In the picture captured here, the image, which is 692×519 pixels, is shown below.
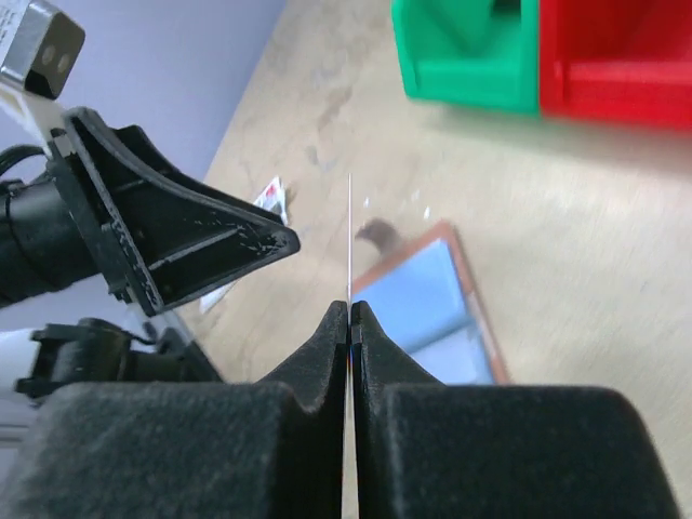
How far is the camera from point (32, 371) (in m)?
0.376

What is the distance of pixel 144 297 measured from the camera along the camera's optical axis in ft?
0.684

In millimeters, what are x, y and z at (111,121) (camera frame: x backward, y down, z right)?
(-617, -211, -354)

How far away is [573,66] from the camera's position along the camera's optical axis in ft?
0.707

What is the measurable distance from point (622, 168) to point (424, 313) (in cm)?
13.8

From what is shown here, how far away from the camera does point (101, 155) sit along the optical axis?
19.8 centimetres

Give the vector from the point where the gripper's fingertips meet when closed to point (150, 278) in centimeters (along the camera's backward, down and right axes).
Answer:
(-6.0, -0.9, -9.9)

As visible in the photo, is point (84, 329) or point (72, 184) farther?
point (84, 329)

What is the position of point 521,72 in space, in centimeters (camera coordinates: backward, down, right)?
(-23.6, -10.8, 9.5)

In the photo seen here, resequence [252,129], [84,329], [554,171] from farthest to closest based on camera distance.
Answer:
1. [252,129]
2. [84,329]
3. [554,171]

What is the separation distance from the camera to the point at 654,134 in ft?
0.727

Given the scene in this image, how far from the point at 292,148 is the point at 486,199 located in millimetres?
283

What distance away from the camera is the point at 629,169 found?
0.739ft

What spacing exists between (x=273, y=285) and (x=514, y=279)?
0.836 ft

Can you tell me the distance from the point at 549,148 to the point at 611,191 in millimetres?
50

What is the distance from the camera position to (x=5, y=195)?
0.708 ft

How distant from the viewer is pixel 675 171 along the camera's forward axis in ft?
0.688

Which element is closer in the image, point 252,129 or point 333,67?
point 333,67

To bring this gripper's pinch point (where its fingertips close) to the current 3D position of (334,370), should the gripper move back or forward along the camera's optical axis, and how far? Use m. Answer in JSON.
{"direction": "back", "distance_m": 0.063}

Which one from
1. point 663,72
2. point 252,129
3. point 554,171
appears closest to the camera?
point 663,72

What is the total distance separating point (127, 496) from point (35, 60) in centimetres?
24.8

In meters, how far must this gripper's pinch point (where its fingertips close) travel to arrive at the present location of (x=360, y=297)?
0.176

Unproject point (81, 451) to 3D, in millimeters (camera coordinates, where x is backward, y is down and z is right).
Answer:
(-31, 14, -20)

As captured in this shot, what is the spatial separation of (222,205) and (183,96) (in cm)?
53.3

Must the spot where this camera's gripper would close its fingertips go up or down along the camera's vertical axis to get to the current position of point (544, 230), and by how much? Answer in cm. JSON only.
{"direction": "up", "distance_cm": 3.6}

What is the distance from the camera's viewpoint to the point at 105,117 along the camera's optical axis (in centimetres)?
61.1
